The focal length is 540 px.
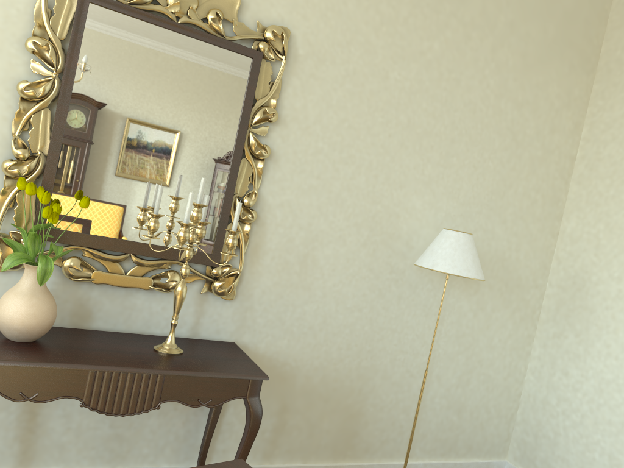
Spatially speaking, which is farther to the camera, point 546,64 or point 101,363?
point 546,64

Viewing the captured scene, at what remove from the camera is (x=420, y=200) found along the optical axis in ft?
10.3

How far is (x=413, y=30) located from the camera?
2.98 metres

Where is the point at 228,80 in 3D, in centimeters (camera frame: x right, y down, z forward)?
(-39, -72, 252)

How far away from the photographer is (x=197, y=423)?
2.72 metres

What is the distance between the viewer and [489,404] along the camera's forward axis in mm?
3594

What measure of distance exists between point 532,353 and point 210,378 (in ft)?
8.08

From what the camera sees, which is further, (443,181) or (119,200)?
(443,181)

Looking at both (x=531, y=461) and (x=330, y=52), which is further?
(x=531, y=461)

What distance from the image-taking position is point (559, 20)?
343cm

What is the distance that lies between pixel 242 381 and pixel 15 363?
0.84m

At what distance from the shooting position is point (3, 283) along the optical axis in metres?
2.27

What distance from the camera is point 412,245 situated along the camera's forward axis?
10.4 ft

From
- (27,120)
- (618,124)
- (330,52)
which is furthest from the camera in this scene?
(618,124)

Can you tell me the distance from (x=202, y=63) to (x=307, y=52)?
22.2 inches

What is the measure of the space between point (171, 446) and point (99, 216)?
1199 mm

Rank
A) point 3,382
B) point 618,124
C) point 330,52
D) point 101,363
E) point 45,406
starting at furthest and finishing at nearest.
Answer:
point 618,124, point 330,52, point 45,406, point 101,363, point 3,382

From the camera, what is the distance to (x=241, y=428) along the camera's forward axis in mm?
2830

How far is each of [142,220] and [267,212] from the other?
0.62 metres

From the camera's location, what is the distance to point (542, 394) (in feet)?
11.7

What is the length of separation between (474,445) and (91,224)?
2781 mm

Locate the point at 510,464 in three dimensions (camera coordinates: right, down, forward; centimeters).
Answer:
(135, 156, 367)

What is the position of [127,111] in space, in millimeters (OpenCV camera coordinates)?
(-802, -533, 2345)
